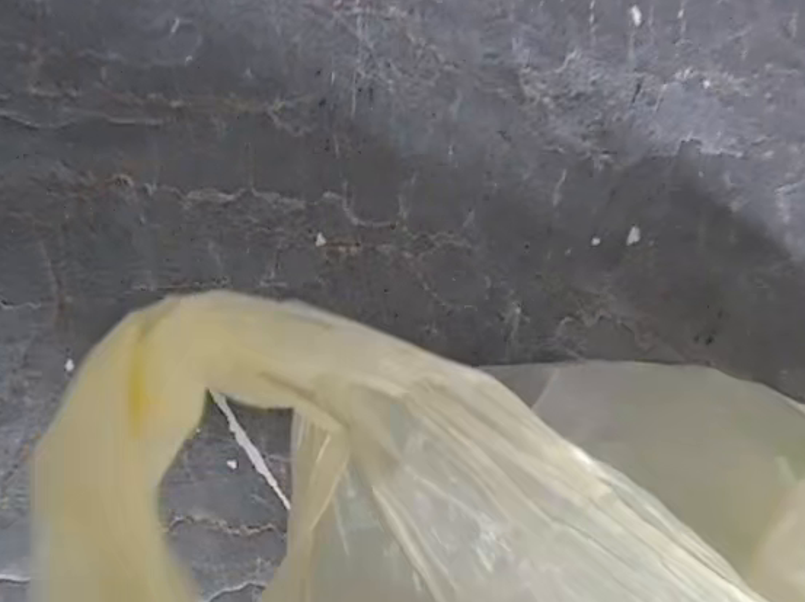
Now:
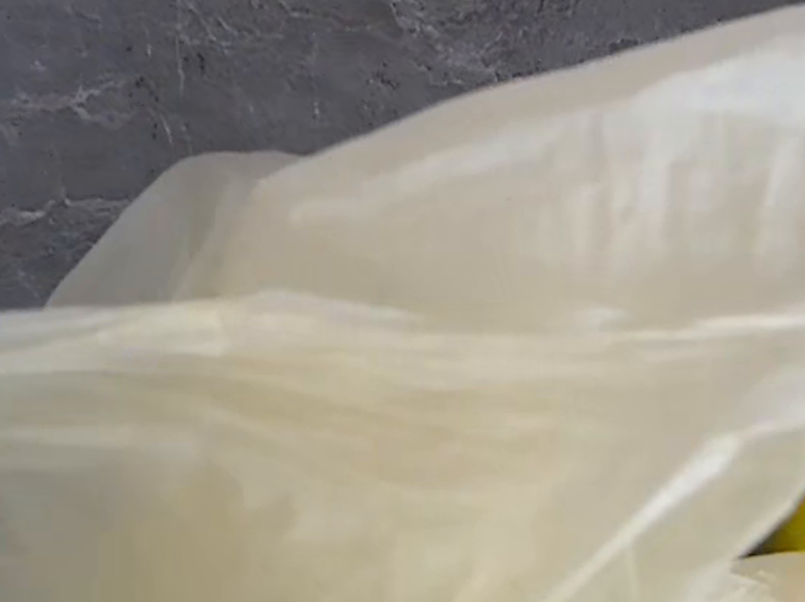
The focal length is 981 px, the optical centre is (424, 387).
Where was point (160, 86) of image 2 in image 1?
[337, 108]
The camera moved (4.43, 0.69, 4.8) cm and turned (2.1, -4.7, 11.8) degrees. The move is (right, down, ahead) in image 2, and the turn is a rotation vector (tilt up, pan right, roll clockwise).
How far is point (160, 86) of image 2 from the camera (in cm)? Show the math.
In image 1: (337, 108)
Lens distortion: small, but non-square pixels can throw off triangulation
Depth ≈ 21.9 cm
